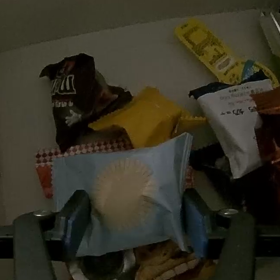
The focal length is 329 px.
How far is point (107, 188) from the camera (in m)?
0.145
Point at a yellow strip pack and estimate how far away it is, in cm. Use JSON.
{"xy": [209, 46], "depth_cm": 23.9}
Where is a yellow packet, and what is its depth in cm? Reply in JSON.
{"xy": [152, 116], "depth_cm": 19.9}
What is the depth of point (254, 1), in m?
0.253
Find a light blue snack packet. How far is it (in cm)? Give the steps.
Pixel: (125, 195)
Endpoints: (121, 151), (128, 248)
Apparent size = √((128 − 121)² + (248 − 151)²) = 97 px
Real size ≈ 4.5 cm
Distance from the camera = focal length × real size ÷ apparent size = 329 × 4.5 ÷ 97 = 15.3 cm
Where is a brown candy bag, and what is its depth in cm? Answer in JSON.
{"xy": [78, 99], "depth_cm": 19.8}
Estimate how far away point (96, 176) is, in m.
0.151
